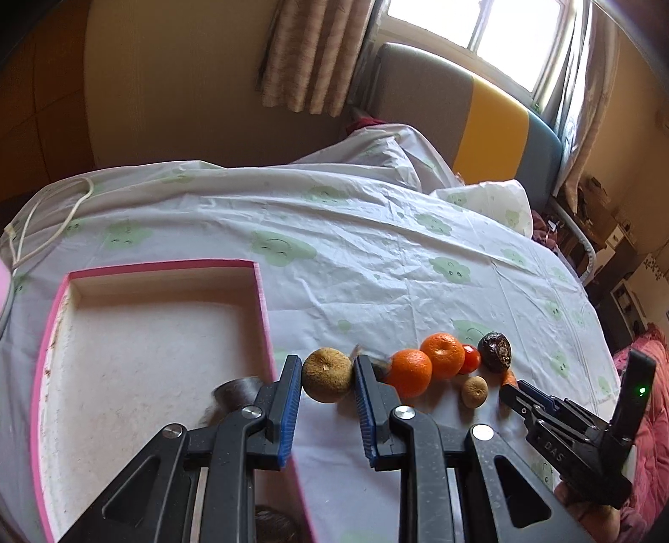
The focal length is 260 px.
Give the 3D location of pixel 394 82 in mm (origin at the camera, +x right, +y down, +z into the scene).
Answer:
(220, -688, 747)

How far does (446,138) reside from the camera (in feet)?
2.905

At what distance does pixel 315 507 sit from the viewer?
0.115m

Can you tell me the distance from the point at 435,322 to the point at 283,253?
6.69 inches

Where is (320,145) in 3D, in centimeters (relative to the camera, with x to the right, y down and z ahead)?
(-5.7, -56.7, 107.6)

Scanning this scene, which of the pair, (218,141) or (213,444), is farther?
(218,141)

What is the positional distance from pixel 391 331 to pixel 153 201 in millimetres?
321

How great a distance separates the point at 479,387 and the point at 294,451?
159 mm

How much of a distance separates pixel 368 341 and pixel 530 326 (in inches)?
10.21

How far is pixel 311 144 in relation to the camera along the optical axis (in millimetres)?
1076

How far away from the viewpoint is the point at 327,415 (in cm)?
16.4

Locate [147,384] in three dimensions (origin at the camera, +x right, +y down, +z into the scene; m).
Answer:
(-0.133, 0.077, 0.137)

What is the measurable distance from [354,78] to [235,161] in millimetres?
661

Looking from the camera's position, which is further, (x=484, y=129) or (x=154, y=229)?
(x=484, y=129)

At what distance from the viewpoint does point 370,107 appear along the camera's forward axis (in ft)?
2.816

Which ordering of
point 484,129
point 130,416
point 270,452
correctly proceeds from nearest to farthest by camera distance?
point 270,452
point 130,416
point 484,129

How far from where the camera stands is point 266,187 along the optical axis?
1.063ft

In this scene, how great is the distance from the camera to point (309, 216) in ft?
1.022

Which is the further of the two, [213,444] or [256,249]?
[256,249]

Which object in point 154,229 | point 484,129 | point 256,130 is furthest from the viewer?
point 256,130

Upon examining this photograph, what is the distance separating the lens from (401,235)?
1.092 ft

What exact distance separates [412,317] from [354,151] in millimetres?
542

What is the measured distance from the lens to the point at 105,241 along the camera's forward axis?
21.0 centimetres
